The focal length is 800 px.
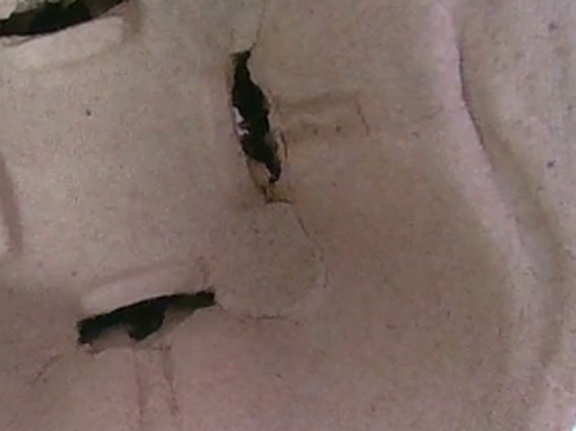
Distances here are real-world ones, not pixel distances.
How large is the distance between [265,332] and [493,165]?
0.045 m

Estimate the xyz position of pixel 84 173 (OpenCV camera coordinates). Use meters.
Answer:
(-0.030, -0.006, 0.116)

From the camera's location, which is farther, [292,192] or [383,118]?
[292,192]

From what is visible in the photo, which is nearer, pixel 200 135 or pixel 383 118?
pixel 383 118

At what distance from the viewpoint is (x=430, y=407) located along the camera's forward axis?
0.093 meters

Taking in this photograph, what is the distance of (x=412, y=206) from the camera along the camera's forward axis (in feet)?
0.311

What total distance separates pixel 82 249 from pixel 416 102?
0.183 feet

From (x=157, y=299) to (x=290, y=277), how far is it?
0.021 m

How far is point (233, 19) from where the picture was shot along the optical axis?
0.112 metres

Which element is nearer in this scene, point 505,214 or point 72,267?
point 505,214

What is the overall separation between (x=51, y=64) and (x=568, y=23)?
0.220ft

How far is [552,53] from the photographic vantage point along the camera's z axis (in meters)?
0.082

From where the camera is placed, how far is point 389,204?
9.8cm

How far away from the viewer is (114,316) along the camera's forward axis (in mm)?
121

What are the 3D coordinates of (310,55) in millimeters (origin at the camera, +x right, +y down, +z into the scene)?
(2, -19, 101)

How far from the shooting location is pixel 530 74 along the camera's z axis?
0.269 ft

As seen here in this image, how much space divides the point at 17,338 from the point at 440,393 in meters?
0.062

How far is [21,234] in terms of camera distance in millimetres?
115

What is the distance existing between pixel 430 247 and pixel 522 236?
0.038 ft

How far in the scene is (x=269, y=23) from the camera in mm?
108

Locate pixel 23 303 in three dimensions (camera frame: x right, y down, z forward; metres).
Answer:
(-0.040, 0.013, 0.116)
